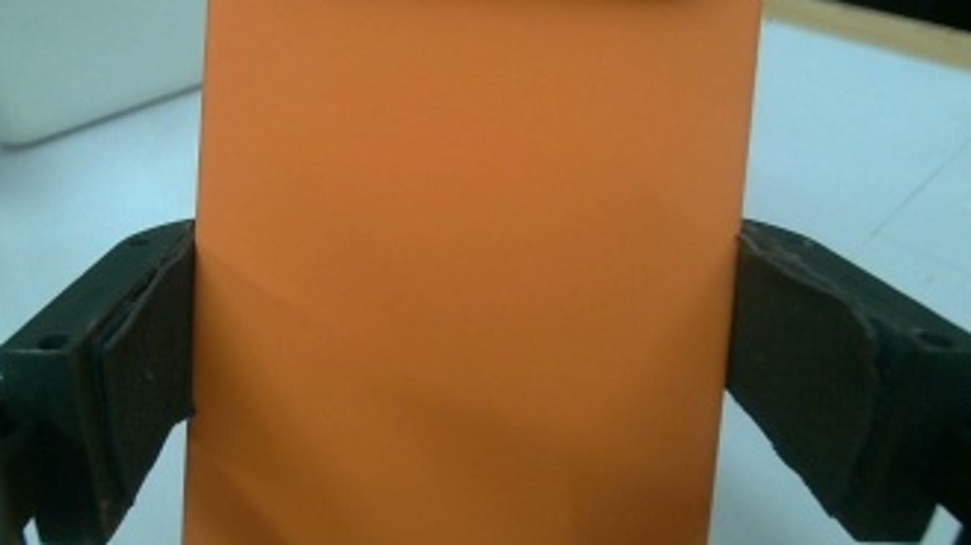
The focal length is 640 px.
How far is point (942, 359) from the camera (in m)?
0.060
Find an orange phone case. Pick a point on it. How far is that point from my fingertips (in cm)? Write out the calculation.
Where the fingertips would meet: pixel (454, 289), depth ≈ 11.2 cm
Orange phone case: pixel (481, 51), depth ≈ 7.6 cm
Ahead = object depth - fingertip depth = 7.6 - 11.2 = -3.6 cm
Right of the fingertips ≈ 0.0 cm
Down from the fingertips ≈ -3.1 cm
Distance = sqrt(ahead^2 + right^2 + down^2) = sqrt((-3.6)^2 + 0.0^2 + (-3.1)^2) = 4.8 cm
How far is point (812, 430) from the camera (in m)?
0.072
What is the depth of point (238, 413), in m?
0.081
